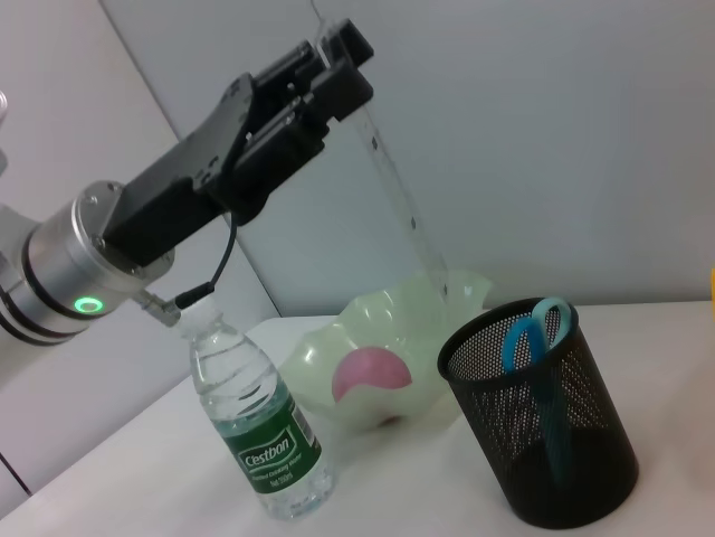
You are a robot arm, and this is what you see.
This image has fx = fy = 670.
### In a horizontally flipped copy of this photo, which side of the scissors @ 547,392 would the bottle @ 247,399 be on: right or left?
right

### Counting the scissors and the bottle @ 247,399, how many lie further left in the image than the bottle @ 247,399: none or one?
none

